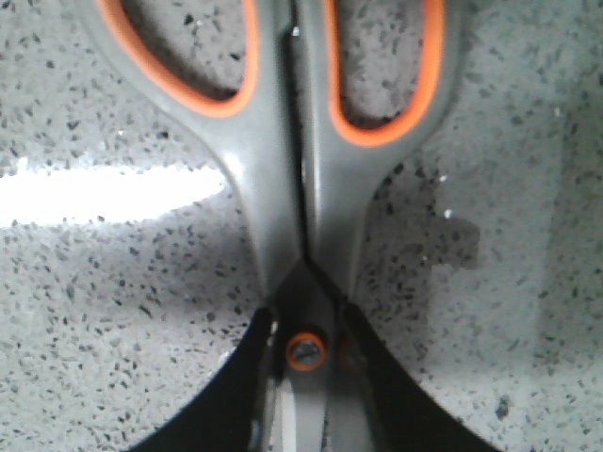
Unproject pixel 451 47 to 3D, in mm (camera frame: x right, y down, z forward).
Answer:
(32, -37, 102)

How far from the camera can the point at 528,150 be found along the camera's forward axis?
116 millimetres

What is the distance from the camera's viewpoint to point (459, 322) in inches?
5.08

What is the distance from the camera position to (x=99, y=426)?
13.3 cm

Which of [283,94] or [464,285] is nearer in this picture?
[283,94]

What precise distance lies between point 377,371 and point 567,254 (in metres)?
0.072

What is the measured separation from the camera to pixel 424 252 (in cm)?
12.3

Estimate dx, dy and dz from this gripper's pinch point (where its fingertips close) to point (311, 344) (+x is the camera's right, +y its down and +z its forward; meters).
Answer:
(0.001, 0.000, -0.004)

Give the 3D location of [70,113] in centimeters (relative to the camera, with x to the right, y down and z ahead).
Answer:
(-5.5, -2.4, 10.9)

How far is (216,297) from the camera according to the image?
0.124 m

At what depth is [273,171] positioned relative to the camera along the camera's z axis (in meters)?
0.106

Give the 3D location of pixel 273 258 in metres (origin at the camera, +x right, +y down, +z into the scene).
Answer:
(-0.008, 0.010, 0.112)

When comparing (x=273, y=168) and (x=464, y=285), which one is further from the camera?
(x=464, y=285)

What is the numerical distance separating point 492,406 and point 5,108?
0.498 ft

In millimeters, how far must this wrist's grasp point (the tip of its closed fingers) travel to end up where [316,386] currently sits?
13

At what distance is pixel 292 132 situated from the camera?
10.6 centimetres

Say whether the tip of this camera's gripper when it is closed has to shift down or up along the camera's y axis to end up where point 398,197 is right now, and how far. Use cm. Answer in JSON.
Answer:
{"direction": "up", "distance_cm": 3.7}

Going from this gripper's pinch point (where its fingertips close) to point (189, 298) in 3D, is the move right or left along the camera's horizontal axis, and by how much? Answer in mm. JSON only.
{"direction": "left", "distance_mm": 31}

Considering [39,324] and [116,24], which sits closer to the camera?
[116,24]

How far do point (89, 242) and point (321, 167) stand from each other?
0.063m

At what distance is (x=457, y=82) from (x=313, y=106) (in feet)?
0.119

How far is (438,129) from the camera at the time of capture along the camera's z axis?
11.4 cm

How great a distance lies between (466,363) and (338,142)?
0.250ft

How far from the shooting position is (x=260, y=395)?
7.8cm

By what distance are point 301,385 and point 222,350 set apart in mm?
25
